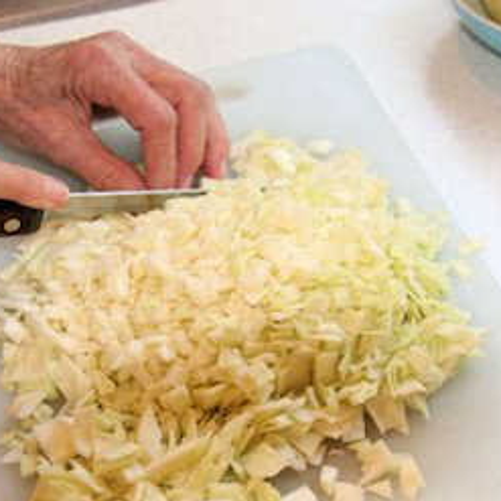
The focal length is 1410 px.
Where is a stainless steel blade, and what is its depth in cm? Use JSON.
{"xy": [114, 203], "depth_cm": 89.5}
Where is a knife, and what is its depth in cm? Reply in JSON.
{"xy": [29, 218], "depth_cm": 86.3}
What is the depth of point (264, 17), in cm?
113.6
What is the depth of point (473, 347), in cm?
82.7
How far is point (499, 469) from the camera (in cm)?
79.9
